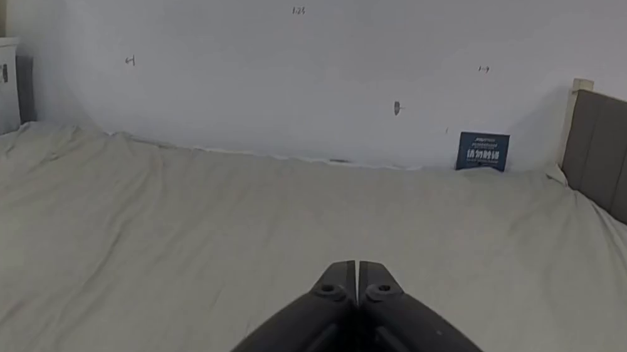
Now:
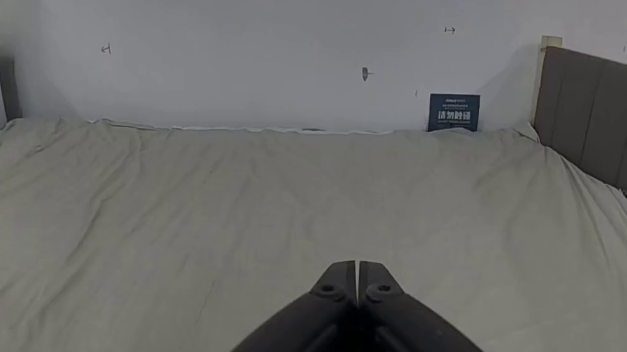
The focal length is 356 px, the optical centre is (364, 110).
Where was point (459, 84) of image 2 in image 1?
[490, 123]
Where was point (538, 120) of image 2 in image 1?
[567, 163]
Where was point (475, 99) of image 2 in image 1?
[504, 139]
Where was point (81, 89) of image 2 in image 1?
[101, 98]
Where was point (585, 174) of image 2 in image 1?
[615, 220]
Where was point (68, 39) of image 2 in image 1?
[92, 46]
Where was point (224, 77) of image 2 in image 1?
[252, 101]
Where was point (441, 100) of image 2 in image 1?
[471, 138]
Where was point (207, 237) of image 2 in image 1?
[238, 271]
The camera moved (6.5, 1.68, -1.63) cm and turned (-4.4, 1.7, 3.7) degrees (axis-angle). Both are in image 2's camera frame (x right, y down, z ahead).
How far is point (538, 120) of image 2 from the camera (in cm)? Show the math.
Match in image 1: (567, 163)
Lens distortion: too large to triangulate
Depth ≈ 107.1 cm
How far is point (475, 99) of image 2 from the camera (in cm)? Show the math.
Match in image 1: (504, 139)
Lens distortion: too large to triangulate
Depth ≈ 120.5 cm
